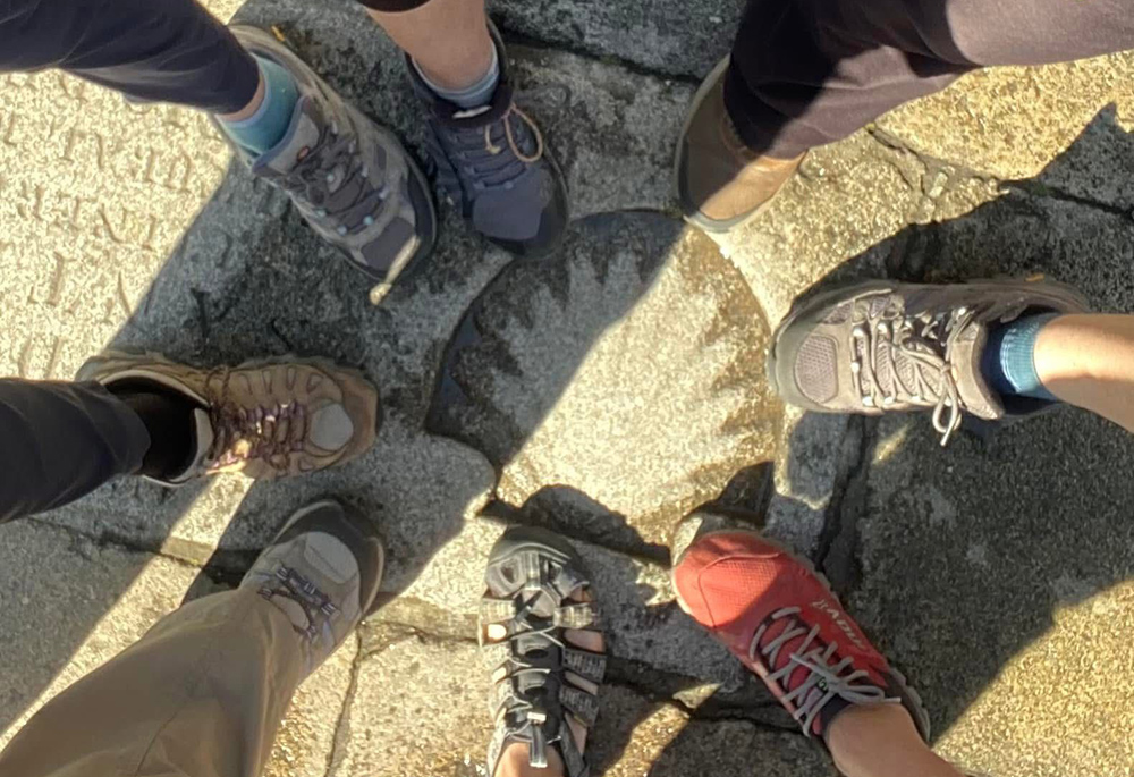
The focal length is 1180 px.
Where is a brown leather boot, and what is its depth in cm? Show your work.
Location: (724, 166)
Edge pixels: (705, 79), (737, 225)
Size in the image = sqrt((737 - 705)^2 + (225 - 79)^2) = 149 px
Real size: about 13.2 cm
Distance = focal length * real size / size in the image = 1180 * 13.2 / 149 = 104.5 cm
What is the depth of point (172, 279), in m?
1.092
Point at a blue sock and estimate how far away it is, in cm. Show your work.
Location: (268, 111)
Edge pixels: (248, 152), (286, 70)
Size in the image = sqrt((286 - 248)^2 + (152 - 70)^2) = 90 px
Real size: about 7.1 cm
Distance = focal length * real size / size in the image = 1180 * 7.1 / 90 = 93.1 cm
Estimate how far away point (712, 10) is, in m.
1.092
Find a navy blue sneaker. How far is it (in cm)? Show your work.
Location: (497, 166)
Edge pixels: (408, 59), (547, 252)
Size in the image = sqrt((547 - 408)^2 + (252 - 59)^2) = 238 px
Real size: about 20.7 cm
Distance = focal length * real size / size in the image = 1180 * 20.7 / 238 = 102.6 cm
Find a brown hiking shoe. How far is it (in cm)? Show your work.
Location: (906, 347)
Edge pixels: (768, 368), (1085, 309)
Size in the image = sqrt((1085 - 768)^2 + (368 - 309)^2) = 322 px
Real size: about 27.7 cm
Distance = focal length * real size / size in the image = 1180 * 27.7 / 322 = 101.5 cm
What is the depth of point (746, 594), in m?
1.072
